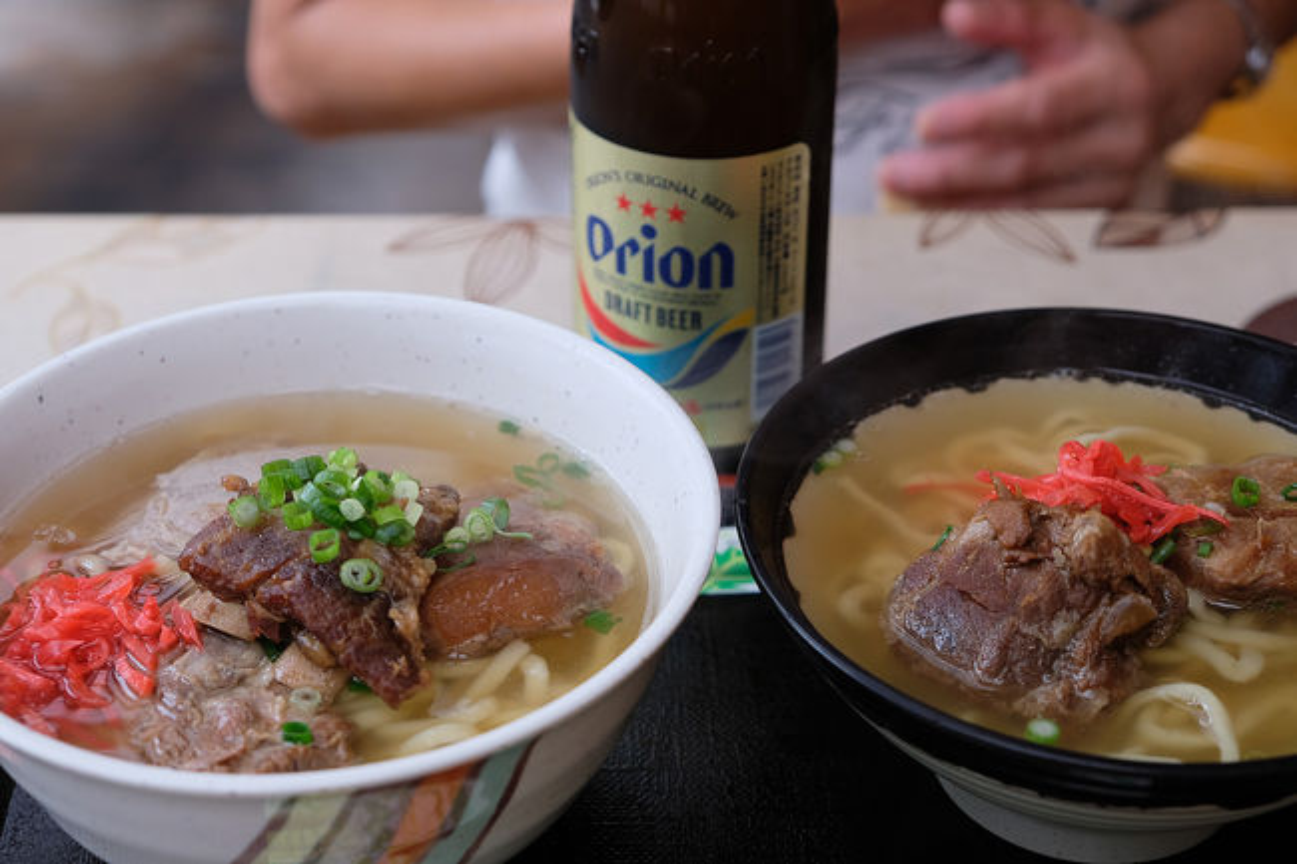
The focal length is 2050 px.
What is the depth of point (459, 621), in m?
0.449
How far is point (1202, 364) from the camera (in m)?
0.529
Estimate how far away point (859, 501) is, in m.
0.510
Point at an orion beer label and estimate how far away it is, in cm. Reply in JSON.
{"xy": [695, 274], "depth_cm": 53.5}
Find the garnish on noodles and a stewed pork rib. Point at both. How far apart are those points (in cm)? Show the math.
Garnish on noodles: pixel (1108, 489), depth ≈ 47.5 cm
Stewed pork rib: pixel (1036, 609), depth ≈ 44.4 cm
Difference in the image plane ≈ 3.4 cm
Depth difference = 47.5 - 44.4 = 3.1 cm
Total distance = √(difference in the image plane² + depth difference²) = √(3.4² + 3.1²) = 4.6 cm
